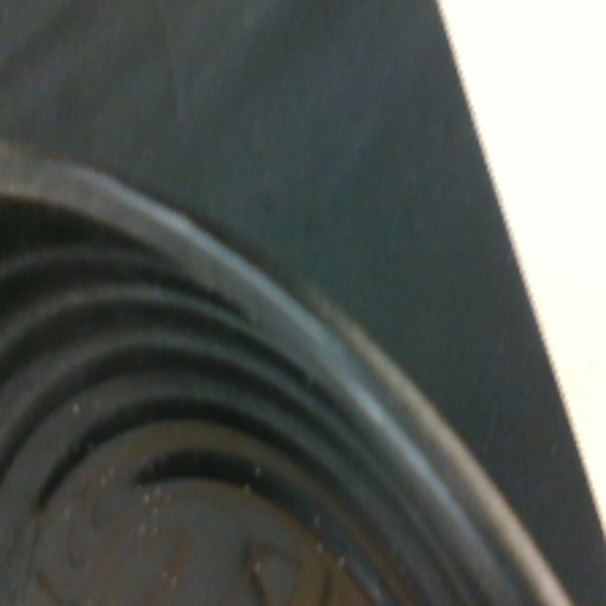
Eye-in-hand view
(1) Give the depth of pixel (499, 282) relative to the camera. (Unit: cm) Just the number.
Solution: 29.9
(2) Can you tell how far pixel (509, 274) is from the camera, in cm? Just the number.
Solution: 29.9
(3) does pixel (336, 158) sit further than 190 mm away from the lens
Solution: yep
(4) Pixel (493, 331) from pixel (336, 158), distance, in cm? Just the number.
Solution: 9.2
